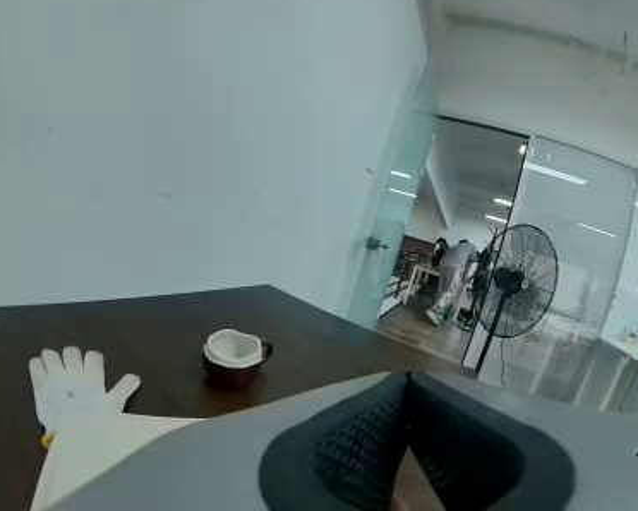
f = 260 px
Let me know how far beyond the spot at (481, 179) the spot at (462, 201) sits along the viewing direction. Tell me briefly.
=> Around 0.48 m, I think.
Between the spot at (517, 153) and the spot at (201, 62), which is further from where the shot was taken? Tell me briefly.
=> The spot at (517, 153).
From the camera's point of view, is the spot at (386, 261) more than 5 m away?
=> Nope
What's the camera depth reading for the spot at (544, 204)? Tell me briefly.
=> 1.77 m.
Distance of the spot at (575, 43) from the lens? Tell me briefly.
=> Close to 1.26 m.
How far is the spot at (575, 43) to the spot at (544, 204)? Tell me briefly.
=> roughly 1.83 m
